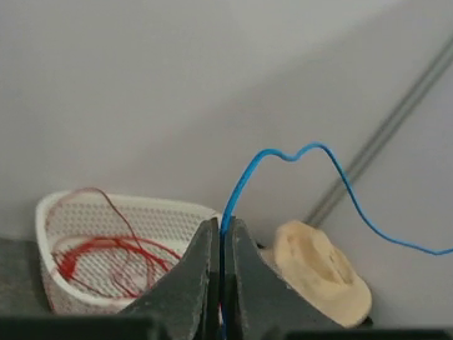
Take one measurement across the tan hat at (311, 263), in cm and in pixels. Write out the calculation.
Actual size ~ 23.0 cm
Edges: (277, 229), (365, 318)
Size in the image = sqrt((365 - 277)**2 + (318 - 229)**2) = 125 px
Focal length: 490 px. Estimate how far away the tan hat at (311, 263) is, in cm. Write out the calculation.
Distance = focal length * actual size / size in the image = 490 * 23.0 / 125 = 90.2 cm
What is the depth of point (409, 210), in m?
0.96
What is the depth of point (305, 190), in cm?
104.9
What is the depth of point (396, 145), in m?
1.01
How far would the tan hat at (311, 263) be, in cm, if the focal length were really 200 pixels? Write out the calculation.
Distance = focal length * actual size / size in the image = 200 * 23.0 / 125 = 36.8 cm
